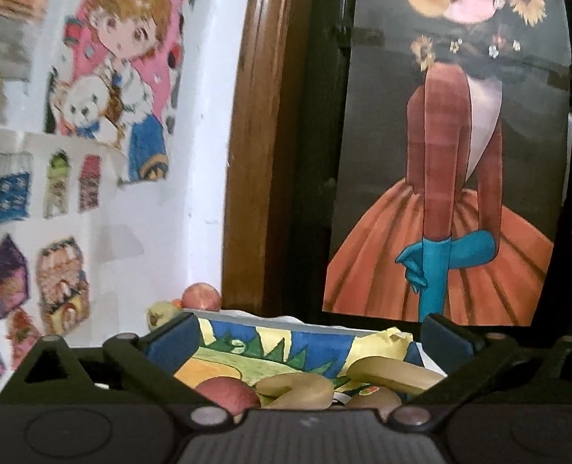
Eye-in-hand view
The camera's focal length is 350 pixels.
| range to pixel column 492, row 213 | 72.5 cm |
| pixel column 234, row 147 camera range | 57.2 cm |
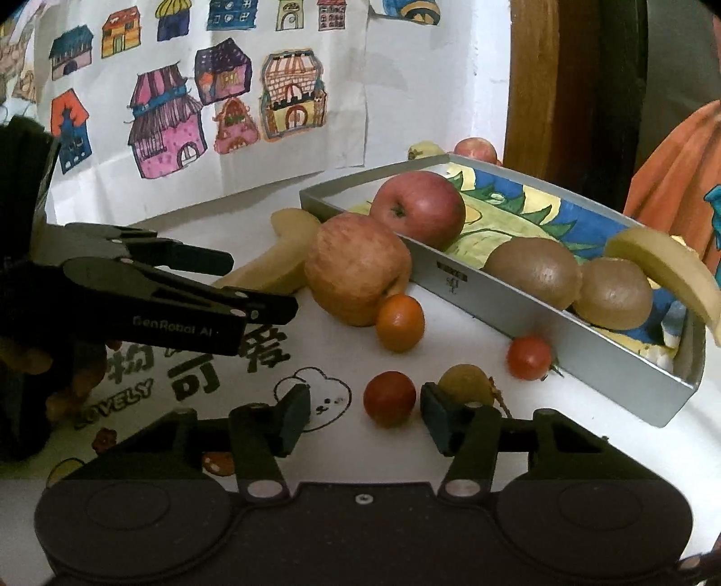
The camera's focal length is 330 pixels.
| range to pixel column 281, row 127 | 31.8 cm |
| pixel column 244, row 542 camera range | 4.1 cm |
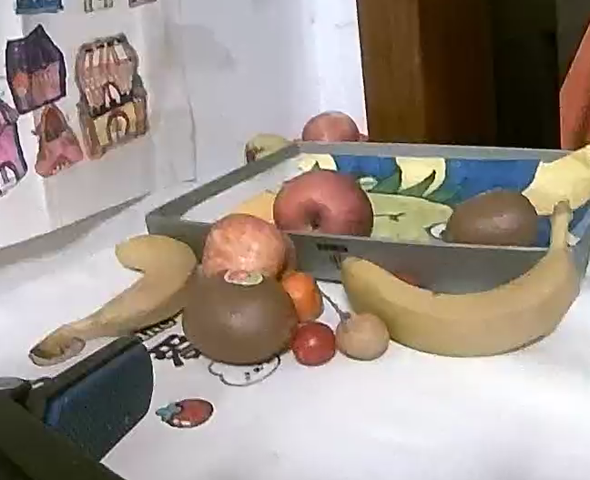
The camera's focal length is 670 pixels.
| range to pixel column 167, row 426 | 34.6 cm |
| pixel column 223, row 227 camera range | 44.3 cm |
